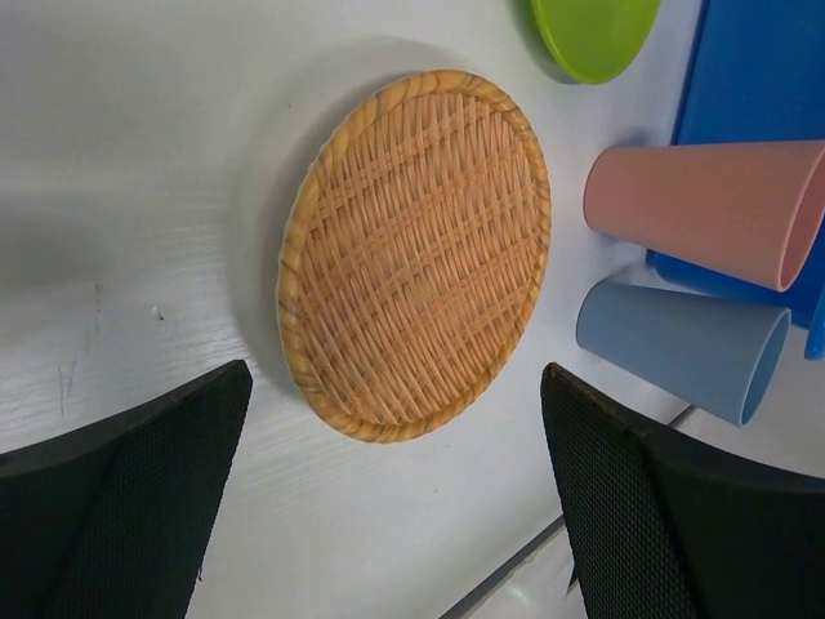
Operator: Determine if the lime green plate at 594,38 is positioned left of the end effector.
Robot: no
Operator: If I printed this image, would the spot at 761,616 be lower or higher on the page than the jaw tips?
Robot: In the image, the spot at 761,616 appears lower than the jaw tips.
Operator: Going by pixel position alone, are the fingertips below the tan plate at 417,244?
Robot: Yes.
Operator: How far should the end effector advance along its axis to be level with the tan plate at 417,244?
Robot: 9.7 cm along the approach axis.
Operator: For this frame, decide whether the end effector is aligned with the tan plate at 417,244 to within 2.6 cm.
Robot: no
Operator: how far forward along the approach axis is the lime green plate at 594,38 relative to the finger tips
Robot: Something like 23.2 cm.
